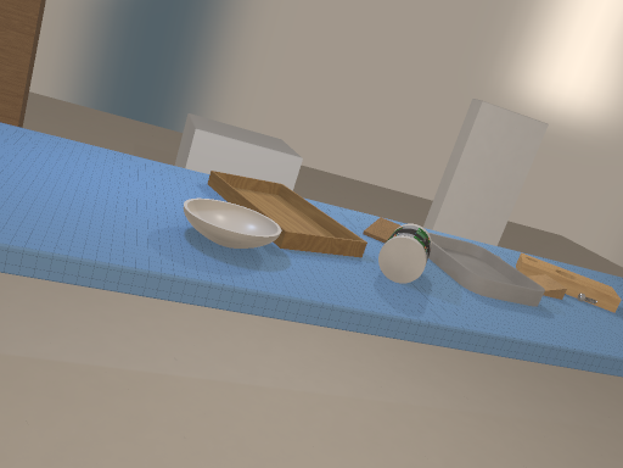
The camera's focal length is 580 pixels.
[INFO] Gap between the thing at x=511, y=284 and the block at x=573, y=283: 6.3 centimetres
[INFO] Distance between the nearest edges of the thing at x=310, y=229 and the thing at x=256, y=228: 1.8 centimetres
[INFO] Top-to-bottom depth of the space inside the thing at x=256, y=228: 3.1 centimetres
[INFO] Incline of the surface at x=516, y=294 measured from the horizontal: 89 deg
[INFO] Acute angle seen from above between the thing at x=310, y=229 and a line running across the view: 58 deg
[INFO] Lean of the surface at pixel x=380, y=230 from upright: 78 deg
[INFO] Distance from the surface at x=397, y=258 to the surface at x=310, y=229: 17.7 centimetres
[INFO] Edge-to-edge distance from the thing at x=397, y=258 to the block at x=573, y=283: 25.8 centimetres
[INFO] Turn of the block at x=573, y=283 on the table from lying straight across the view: 18 deg
